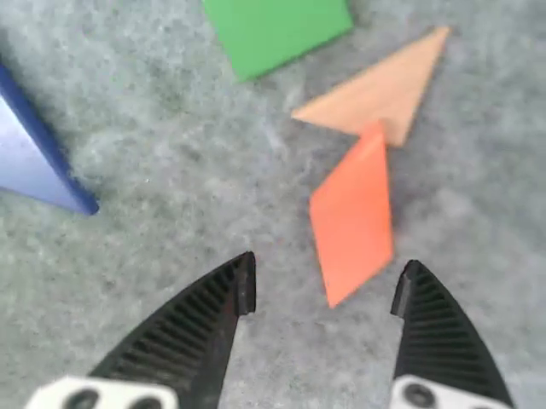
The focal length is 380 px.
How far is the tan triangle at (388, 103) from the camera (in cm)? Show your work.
Actual span ~ 2.7 cm
Edge pixels: (367, 67), (407, 136)
Apparent span = sqrt((407 - 367)**2 + (136 - 67)**2) = 80 px
Depth = focal length * actual span / apparent span = 380 * 2.7 / 80 = 12.8 cm
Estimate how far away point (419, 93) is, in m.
0.123
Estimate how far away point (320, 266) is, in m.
0.158
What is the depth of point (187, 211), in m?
0.150
